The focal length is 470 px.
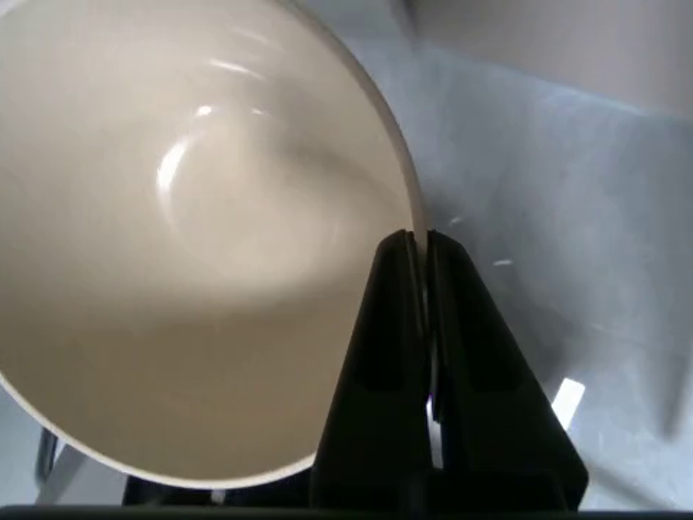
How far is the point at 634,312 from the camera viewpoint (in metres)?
0.572

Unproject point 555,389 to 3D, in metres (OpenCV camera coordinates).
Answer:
(0.290, 0.179, 0.630)

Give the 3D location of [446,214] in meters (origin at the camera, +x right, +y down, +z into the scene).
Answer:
(0.134, -0.061, 0.616)

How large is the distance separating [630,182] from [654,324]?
18.7 cm

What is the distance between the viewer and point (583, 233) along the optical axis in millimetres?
568

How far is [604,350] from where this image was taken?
59.6 centimetres

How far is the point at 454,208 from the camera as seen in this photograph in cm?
61.3

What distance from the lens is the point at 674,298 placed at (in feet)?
1.810

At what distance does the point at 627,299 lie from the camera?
0.571m

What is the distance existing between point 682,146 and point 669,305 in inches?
7.69

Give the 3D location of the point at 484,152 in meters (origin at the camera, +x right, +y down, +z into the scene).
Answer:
(0.175, -0.137, 0.582)

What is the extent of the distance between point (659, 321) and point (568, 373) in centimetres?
13.3

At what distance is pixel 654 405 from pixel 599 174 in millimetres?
322

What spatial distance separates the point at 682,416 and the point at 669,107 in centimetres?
42.8

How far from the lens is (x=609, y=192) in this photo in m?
0.541

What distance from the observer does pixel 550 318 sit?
609 millimetres

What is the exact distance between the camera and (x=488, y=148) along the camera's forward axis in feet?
1.899

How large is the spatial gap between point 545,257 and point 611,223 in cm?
8.9
